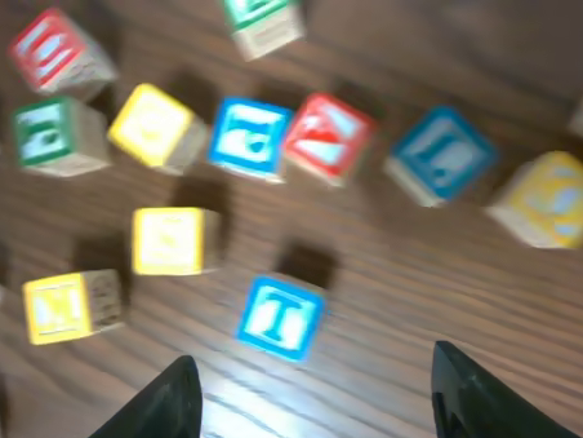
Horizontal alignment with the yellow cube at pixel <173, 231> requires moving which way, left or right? left
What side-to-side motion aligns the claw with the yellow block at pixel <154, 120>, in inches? From here, 2.7 in to the left.
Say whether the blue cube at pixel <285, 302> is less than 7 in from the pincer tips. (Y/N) Y
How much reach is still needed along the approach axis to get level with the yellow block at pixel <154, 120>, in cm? 12.4 cm along the approach axis.
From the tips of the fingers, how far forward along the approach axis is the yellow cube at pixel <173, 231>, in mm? Something like 100 mm.
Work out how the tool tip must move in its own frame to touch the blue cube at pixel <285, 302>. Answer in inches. It's 0.3 in to the left, 1.3 in down and 3.2 in forward in the gripper's frame.
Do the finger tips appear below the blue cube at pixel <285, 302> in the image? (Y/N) Y.
